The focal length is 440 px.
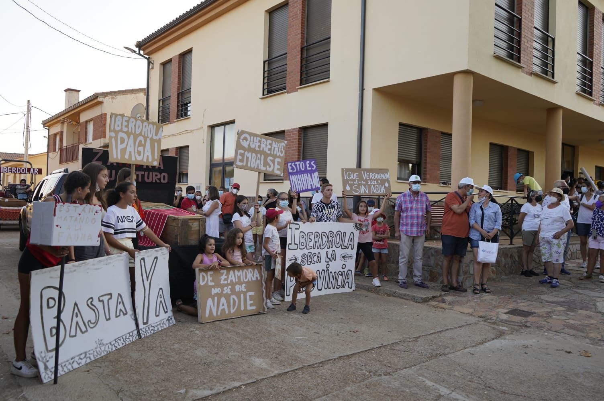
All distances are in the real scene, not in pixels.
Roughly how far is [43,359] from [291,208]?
5444 mm

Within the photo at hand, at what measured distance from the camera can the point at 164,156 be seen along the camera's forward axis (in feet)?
33.7

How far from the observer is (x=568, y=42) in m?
12.6

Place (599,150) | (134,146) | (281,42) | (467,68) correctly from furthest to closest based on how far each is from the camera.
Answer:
(599,150), (281,42), (467,68), (134,146)

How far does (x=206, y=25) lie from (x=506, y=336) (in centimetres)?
1509

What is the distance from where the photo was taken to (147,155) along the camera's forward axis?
7.14m

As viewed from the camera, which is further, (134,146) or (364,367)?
(134,146)

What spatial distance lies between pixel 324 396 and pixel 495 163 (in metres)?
12.9

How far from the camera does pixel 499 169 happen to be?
14.7 m

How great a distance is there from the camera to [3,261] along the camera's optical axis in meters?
9.77

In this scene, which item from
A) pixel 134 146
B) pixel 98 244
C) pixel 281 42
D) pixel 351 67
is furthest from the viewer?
pixel 281 42

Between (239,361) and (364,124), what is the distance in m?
7.69

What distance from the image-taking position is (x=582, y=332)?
582cm

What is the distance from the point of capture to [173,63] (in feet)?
60.0

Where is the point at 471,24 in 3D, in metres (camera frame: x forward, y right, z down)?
(9.16, 3.52, -3.65)

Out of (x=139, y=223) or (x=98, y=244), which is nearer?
(x=98, y=244)

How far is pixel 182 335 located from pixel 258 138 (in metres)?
3.62

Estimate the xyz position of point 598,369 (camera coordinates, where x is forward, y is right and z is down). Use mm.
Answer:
(4496, 3022, 1727)

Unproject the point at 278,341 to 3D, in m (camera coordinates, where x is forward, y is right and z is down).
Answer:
(4.92, -0.27, 1.57)

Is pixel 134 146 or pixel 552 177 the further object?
pixel 552 177

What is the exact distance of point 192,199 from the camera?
12.6 metres

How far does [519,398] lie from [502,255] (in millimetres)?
6096

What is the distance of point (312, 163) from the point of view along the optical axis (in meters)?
9.20
